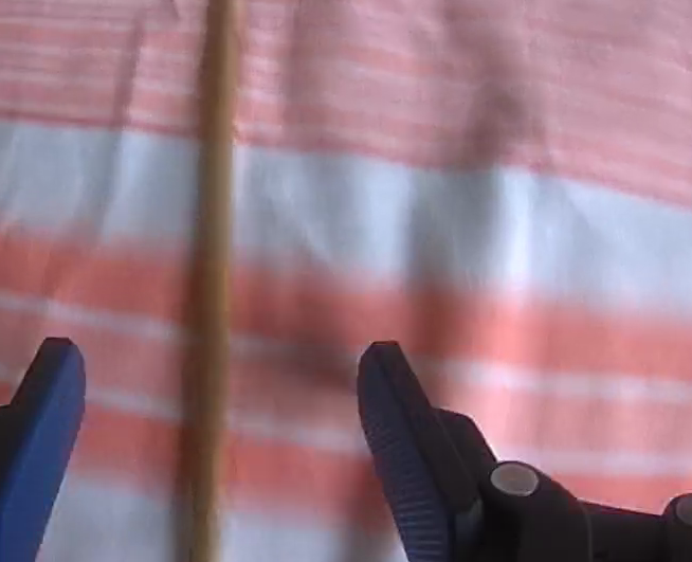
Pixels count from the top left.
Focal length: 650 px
estimated depth of the point at (394, 548): 12.9cm
the point at (11, 5) depth value: 14.7cm
the point at (11, 5) ↔ the point at (444, 193) distance: 12.4cm
the point at (111, 239) distance from lens: 13.9cm
the point at (179, 167) z distance from camera: 14.2cm
lens-to-point at (444, 193) distance: 14.2cm
camera range to the point at (190, 348): 13.6cm
the point at (208, 387) camera range: 13.5cm
